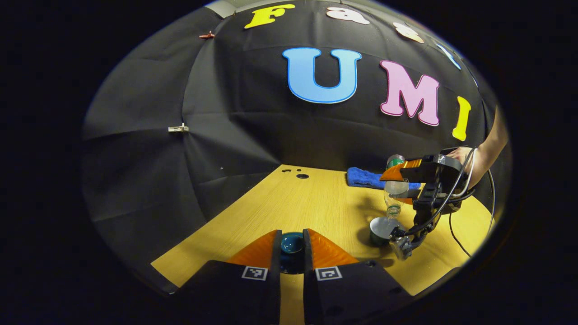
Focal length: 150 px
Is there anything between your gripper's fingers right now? Yes, a small, dark teal round object is between the orange fingers.
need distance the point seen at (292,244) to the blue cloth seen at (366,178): about 541 millimetres
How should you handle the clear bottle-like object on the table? Gently, keeping it upright.
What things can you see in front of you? I can see a wooden table, a blue cloth-like item, a clear bottle-like object, a dark cup-like object, another gripper, a person's arm and colourful letters on a black backdrop.
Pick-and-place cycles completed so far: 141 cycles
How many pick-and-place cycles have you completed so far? I have completed 141 cycles so far.
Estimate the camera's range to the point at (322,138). about 612 millimetres
